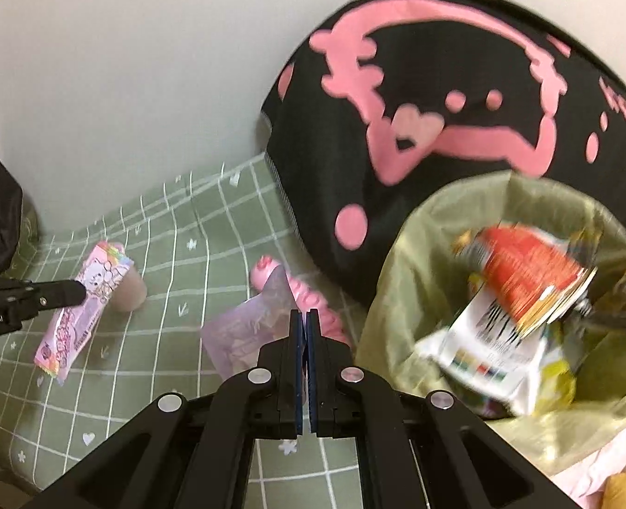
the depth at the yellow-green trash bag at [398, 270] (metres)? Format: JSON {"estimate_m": 0.164}
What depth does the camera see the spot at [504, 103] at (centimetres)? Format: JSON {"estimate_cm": 21.5}
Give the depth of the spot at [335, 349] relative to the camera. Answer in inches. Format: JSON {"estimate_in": 3.8}
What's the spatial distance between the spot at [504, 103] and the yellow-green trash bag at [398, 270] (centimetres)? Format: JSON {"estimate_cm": 22.4}
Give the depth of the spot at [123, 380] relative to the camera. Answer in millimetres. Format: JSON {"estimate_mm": 216}
